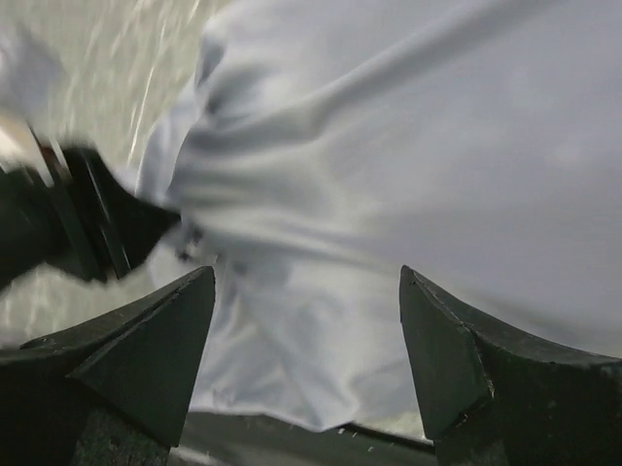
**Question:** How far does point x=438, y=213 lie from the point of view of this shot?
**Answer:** Maybe 8.1 inches.

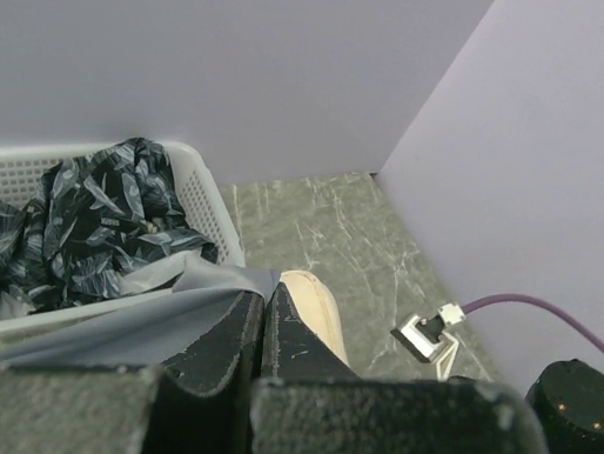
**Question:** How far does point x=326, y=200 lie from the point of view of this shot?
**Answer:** Maybe 36.4 inches.

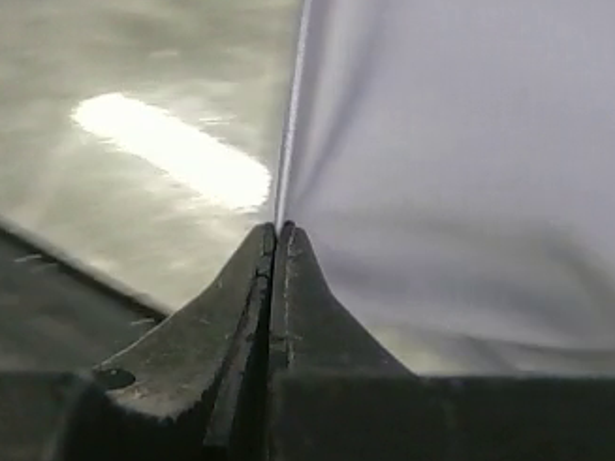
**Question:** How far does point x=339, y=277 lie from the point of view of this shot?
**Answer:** Maybe 9.8 inches.

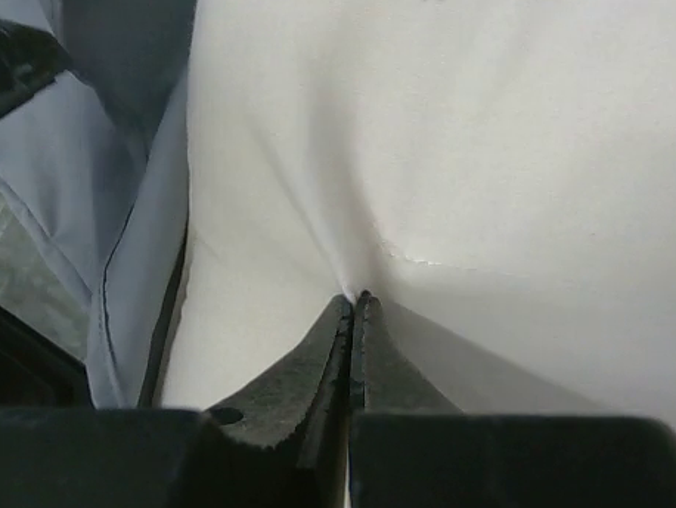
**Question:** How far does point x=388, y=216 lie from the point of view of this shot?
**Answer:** Maybe 6.8 inches.

